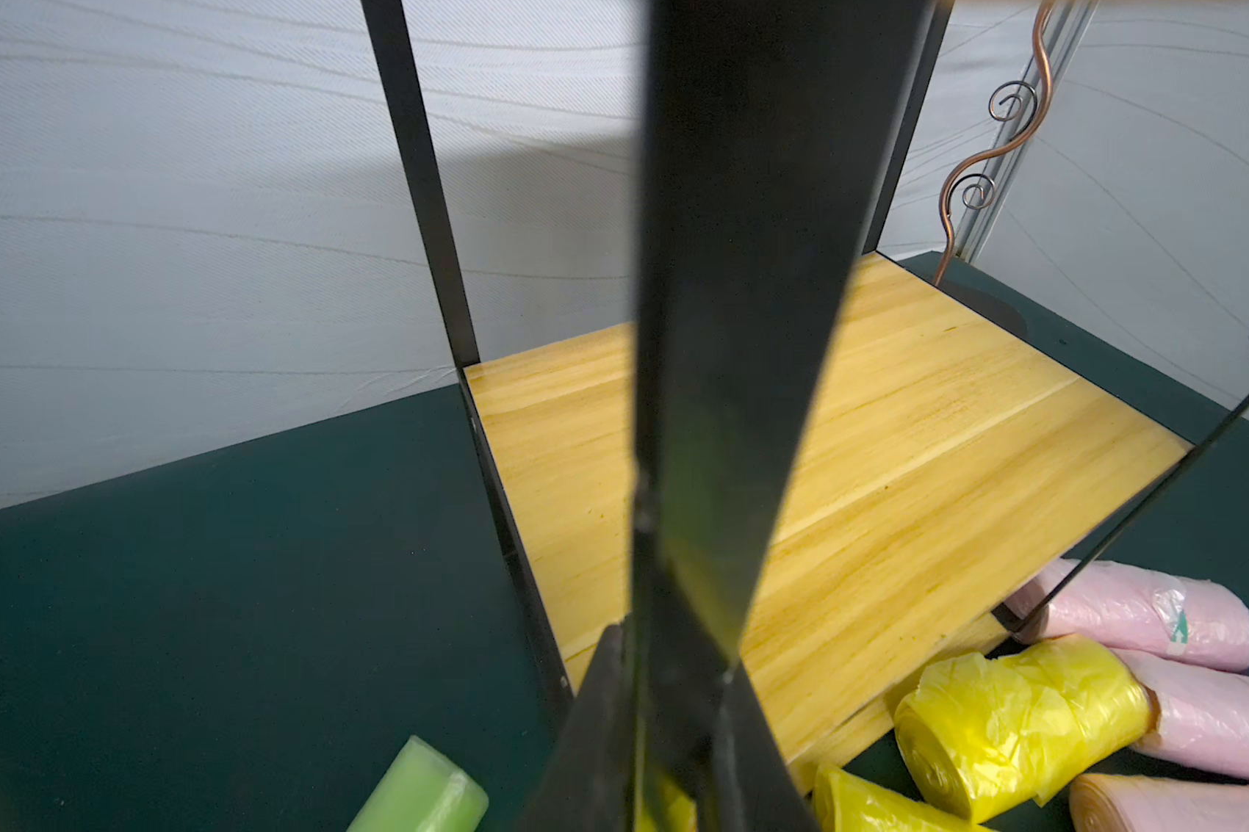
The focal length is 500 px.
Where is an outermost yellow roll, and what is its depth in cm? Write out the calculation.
Position in the image: (1012, 723)
Edge pixels: (903, 757), (1145, 691)
Size in the image = sqrt((1145 - 903)^2 + (757 - 691)^2) = 251 px
Real size ≈ 13.9 cm
Depth = focal length * real size / size in the image = 500 * 13.9 / 251 = 27.7 cm
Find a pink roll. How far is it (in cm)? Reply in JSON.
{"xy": [1129, 606], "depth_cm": 30.6}
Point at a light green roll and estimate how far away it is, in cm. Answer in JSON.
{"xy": [424, 797], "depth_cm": 22.6}
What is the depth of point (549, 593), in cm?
16.2
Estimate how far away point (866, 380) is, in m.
0.251
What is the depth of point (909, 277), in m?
0.323
